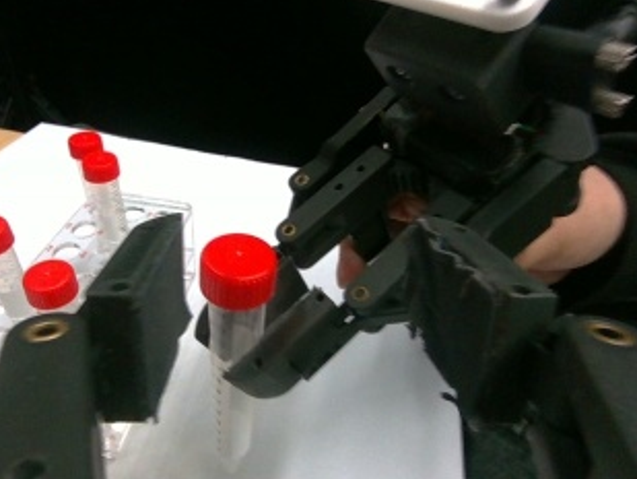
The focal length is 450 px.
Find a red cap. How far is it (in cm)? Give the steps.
Pixel: (238, 259)
Endpoints: (200, 271), (275, 271)
Size in the image = 275 − 200 = 75 px
Real size ≈ 2.0 cm
Depth = focal length × real size / size in the image = 450 × 2.0 / 75 = 12.0 cm
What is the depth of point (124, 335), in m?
0.074
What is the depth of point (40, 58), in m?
1.275
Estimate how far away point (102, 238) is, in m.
0.297
